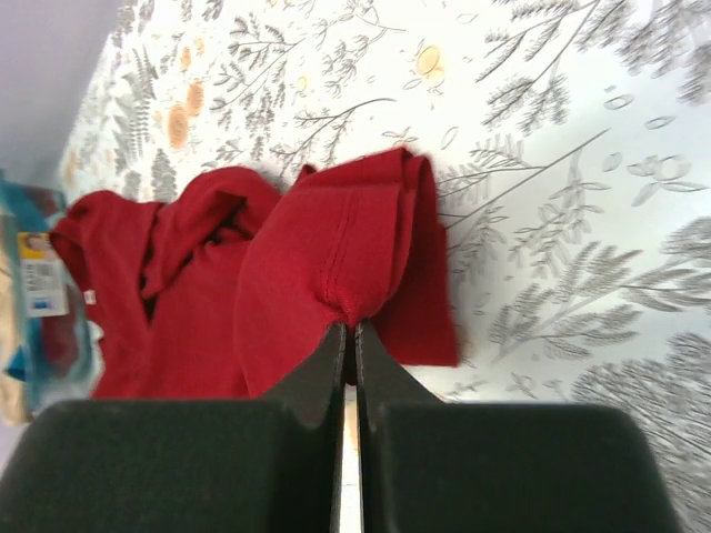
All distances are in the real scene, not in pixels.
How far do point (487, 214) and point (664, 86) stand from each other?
7.5 centimetres

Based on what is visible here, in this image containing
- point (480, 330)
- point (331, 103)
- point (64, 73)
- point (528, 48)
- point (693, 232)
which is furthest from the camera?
point (64, 73)

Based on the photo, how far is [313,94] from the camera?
26.1 centimetres

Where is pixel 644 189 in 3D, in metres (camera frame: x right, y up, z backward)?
(0.100, 0.028, -0.149)

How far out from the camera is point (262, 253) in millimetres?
195

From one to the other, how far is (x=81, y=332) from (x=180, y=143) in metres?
0.415

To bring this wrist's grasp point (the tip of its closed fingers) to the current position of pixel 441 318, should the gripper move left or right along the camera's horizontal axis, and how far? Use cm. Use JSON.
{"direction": "right", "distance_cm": 4.1}

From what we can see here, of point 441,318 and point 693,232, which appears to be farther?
point 441,318

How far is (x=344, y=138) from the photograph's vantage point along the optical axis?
0.809 feet

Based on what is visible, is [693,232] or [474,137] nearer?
[693,232]

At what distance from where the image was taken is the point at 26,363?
1.894 feet

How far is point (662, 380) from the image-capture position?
0.151 m

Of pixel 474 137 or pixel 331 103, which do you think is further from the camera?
pixel 331 103

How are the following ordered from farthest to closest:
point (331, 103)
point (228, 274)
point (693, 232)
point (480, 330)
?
point (228, 274), point (331, 103), point (480, 330), point (693, 232)

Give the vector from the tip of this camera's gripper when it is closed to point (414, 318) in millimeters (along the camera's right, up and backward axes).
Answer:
(28, -2, -51)

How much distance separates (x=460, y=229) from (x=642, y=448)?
174 millimetres

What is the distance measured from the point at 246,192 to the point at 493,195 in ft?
0.549

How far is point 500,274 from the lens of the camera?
7.46 inches

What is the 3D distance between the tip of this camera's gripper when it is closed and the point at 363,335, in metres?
0.028

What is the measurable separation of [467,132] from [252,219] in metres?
0.167

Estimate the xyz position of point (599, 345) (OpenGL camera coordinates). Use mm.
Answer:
(92, -28, -164)

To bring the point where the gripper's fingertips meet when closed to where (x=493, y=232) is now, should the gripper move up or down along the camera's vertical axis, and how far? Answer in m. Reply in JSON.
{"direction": "up", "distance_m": 0.036}

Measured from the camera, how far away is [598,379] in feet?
0.543

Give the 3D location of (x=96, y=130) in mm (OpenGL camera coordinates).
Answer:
(-329, 179, -547)

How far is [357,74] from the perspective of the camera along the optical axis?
0.236 m

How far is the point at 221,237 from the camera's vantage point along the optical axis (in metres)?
0.341
